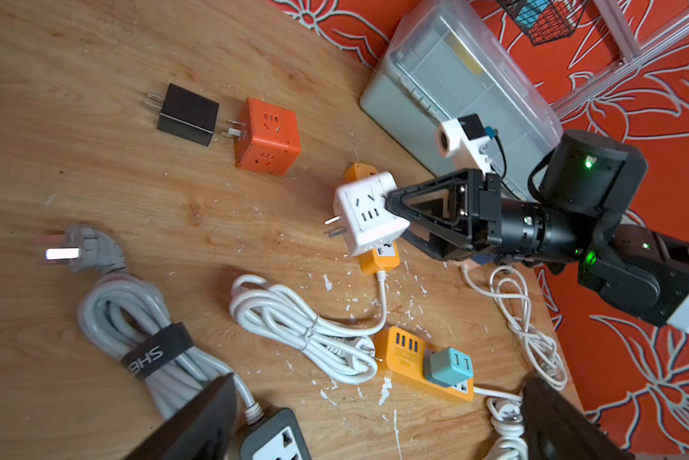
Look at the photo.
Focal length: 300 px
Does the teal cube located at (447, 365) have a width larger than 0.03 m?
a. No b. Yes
b.
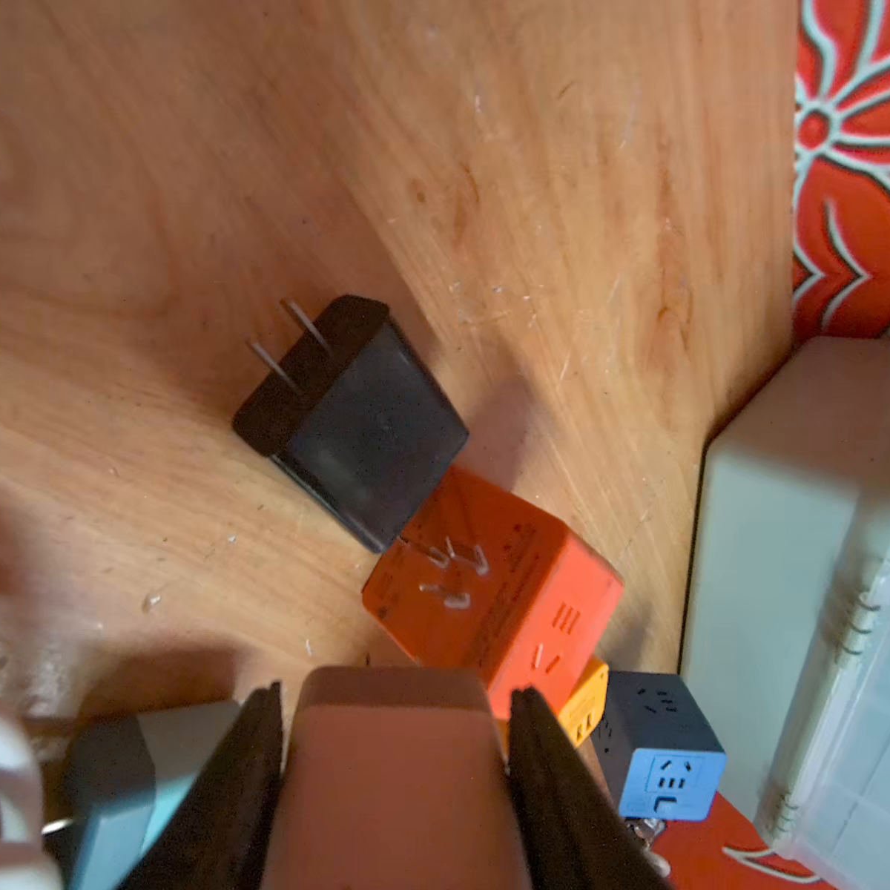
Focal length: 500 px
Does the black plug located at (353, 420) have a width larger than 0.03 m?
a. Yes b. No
a.
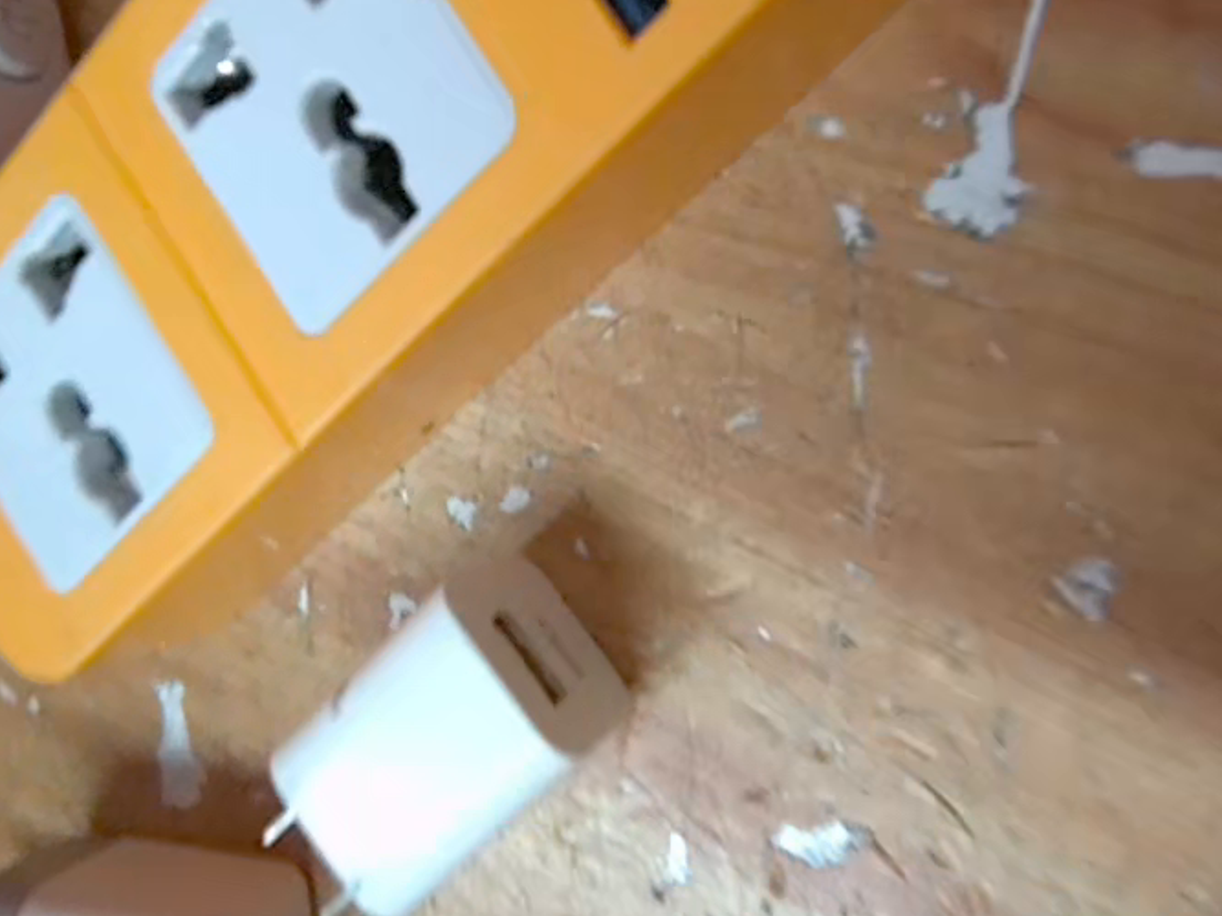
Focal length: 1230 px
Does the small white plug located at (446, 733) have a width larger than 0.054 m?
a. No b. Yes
a.
